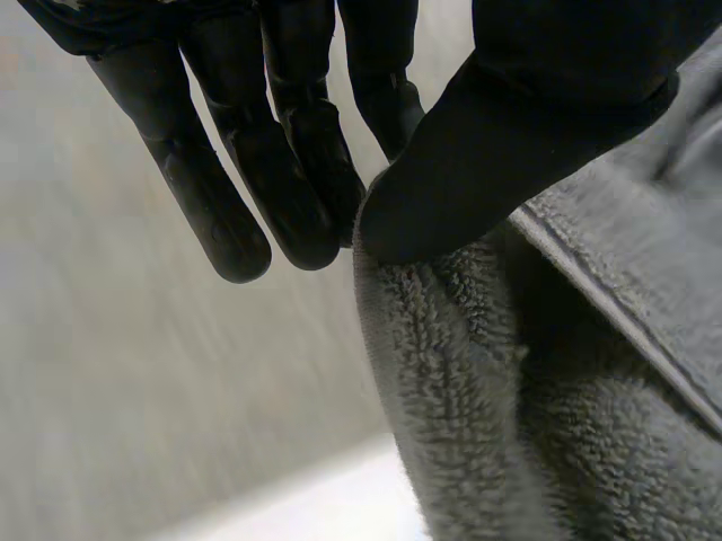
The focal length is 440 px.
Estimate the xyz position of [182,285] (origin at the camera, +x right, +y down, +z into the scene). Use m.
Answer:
(-0.224, 0.014, 0.549)

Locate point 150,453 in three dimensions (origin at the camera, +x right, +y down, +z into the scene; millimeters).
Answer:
(-258, 219, 536)

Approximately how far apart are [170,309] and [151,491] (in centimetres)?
22.4

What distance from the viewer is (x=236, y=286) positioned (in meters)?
0.570

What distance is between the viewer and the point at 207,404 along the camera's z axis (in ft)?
1.829

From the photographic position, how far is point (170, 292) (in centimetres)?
54.5

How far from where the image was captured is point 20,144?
0.495m

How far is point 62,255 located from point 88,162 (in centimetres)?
11.2

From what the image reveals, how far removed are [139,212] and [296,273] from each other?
20.6 cm

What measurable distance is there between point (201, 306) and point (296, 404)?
0.592 ft

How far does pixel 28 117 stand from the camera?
0.497m

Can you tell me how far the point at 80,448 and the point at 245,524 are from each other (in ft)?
0.696

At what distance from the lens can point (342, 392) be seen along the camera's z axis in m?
0.616

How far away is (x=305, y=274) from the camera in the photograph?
1.970ft

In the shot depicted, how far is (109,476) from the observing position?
1.709 feet

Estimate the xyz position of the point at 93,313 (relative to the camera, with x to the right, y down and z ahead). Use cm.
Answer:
(-31.6, 4.7, 51.7)

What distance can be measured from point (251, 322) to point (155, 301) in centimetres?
11.9

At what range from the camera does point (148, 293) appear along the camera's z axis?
53.7 centimetres
